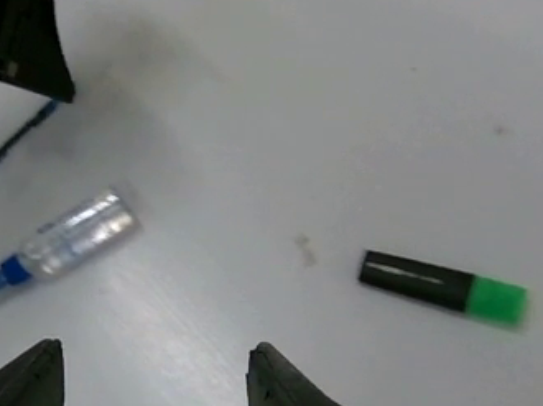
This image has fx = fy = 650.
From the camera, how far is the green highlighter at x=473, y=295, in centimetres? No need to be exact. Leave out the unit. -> 41
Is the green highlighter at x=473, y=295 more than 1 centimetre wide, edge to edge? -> Yes
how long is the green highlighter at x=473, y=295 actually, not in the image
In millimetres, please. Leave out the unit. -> 104
